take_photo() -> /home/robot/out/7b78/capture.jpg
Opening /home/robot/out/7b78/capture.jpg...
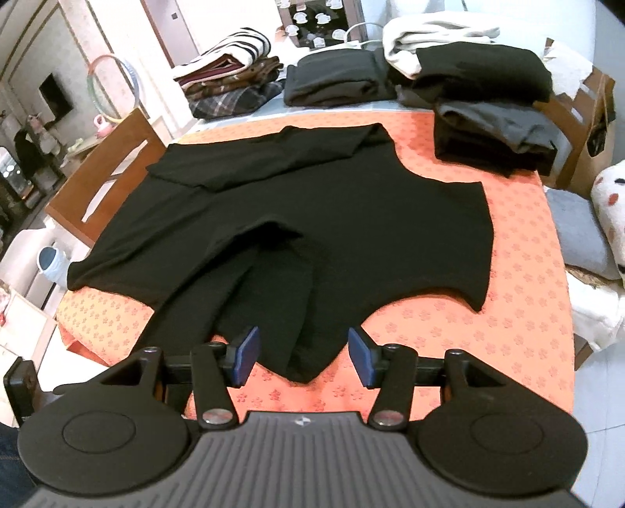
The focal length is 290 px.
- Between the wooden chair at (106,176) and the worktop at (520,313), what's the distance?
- 0.922 m.
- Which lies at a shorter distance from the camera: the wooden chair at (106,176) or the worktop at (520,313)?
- The worktop.
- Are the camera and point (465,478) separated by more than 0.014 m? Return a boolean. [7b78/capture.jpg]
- True
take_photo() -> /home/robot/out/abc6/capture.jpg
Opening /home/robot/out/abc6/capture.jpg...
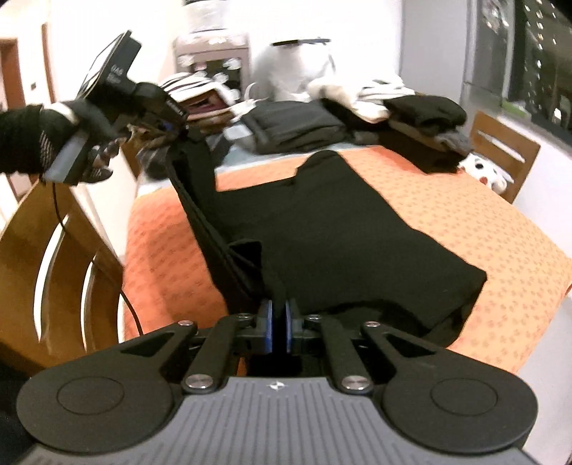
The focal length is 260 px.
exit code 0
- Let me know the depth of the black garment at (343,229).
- 0.372 m.
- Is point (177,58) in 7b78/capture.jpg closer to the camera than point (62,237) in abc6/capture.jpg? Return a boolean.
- False
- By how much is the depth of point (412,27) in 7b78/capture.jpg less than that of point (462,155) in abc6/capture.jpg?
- 0.148 m.
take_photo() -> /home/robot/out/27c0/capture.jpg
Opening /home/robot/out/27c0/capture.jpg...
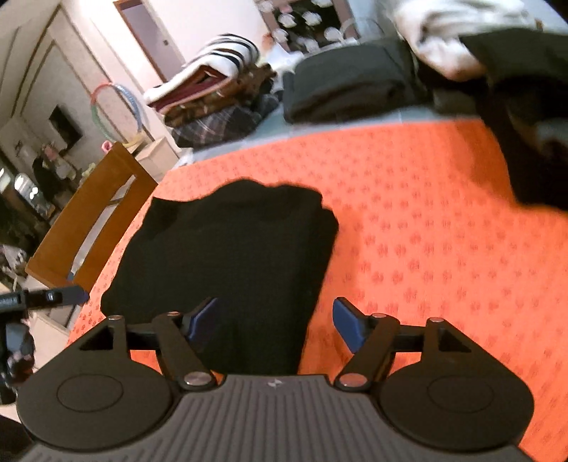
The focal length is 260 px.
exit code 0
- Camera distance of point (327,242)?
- 0.250 m.
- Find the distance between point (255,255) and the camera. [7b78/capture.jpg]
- 0.360 m.
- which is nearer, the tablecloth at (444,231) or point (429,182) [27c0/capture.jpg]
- The tablecloth at (444,231).
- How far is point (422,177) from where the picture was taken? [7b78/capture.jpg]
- 0.370 m.
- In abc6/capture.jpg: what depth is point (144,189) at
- 0.506 m.
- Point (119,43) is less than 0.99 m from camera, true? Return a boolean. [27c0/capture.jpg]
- False
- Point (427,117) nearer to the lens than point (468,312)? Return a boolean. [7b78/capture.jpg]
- False
